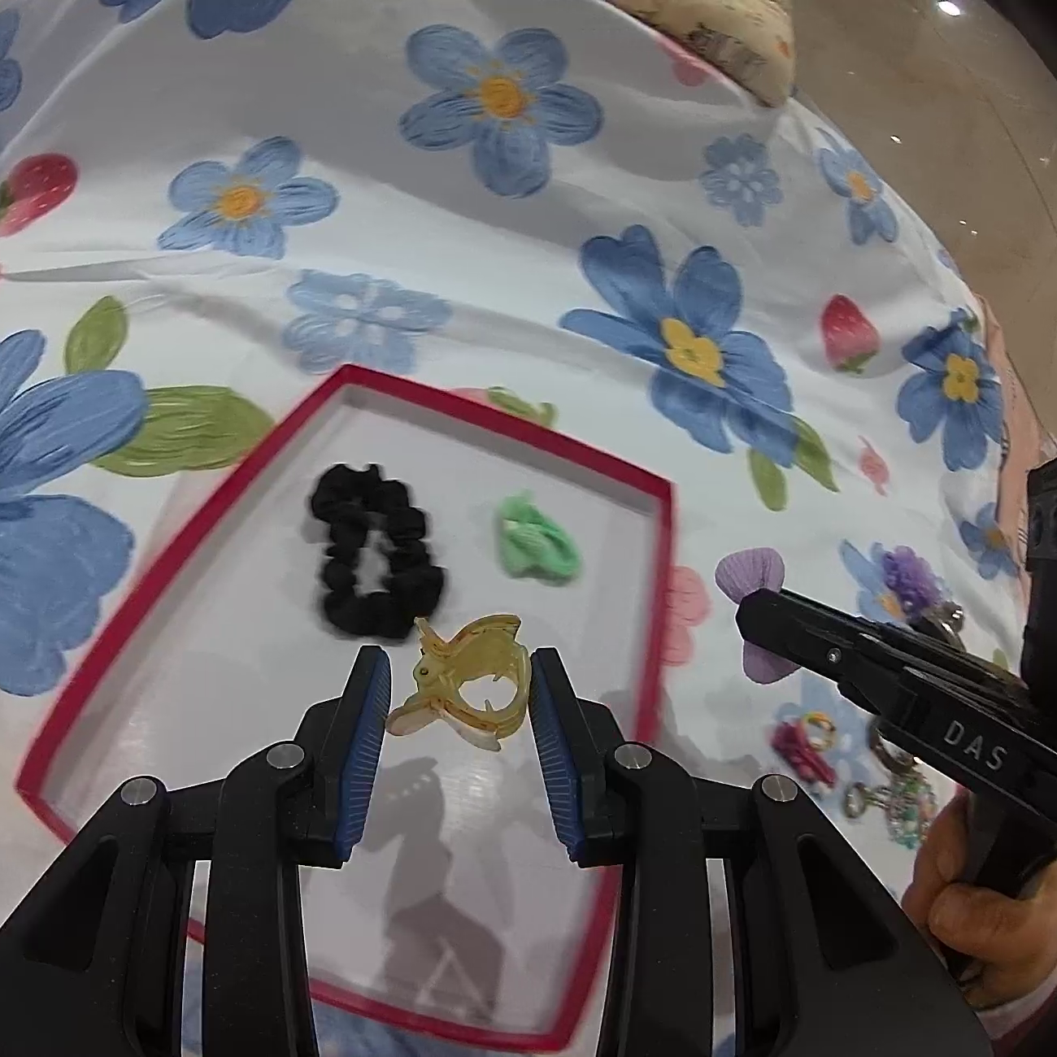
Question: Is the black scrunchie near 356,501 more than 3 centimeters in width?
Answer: yes

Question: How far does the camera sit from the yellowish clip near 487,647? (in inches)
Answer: Depth: 4.7 inches.

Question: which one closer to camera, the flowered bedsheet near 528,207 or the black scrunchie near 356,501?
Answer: The black scrunchie, I think.

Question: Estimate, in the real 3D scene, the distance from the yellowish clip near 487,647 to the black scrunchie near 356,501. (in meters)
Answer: I'd say 0.138 meters.

